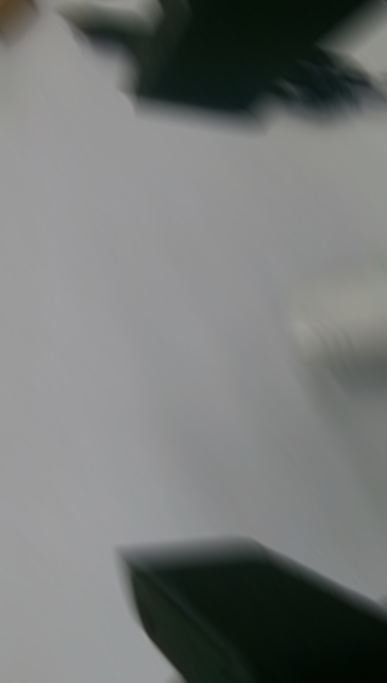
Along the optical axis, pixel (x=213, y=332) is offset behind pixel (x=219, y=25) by eleven centimetres.
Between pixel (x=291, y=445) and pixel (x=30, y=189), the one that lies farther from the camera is pixel (x=30, y=189).
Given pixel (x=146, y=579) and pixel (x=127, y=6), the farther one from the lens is pixel (x=127, y=6).
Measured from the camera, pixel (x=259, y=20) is nine centimetres away.
